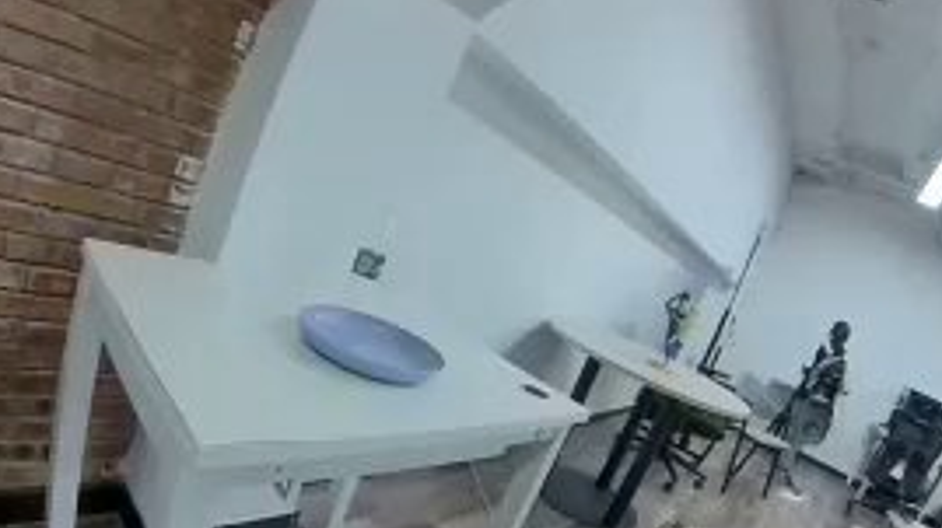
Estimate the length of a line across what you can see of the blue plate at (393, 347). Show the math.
Physical size ≈ 23.7 cm
Edge pixels: (300, 318), (437, 373)
Apparent size = sqrt((437 - 300)^2 + (373 - 318)^2) = 148 px
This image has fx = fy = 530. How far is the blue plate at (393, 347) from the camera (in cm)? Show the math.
Distance = focal length * physical size / apparent size = 530 * 23.7 / 148 = 84.9 cm
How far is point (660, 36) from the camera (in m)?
1.961
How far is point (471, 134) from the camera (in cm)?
161.8
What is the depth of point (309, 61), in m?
0.935
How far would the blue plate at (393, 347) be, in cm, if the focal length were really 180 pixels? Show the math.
Distance = focal length * physical size / apparent size = 180 * 23.7 / 148 = 28.8 cm
